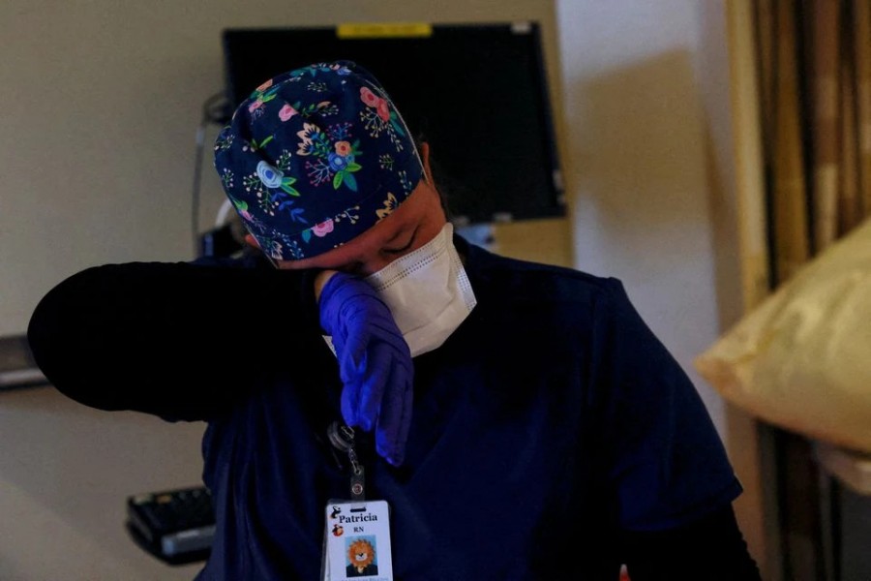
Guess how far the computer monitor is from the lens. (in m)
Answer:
1.91
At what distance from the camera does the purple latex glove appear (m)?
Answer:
1.12
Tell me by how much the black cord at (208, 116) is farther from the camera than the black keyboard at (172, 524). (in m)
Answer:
0.27
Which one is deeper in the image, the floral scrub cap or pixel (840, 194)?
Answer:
pixel (840, 194)
